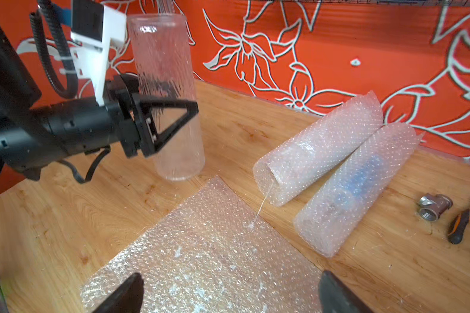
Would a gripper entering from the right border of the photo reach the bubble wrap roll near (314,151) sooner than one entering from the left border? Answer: yes
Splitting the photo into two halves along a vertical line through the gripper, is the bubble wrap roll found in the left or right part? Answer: right
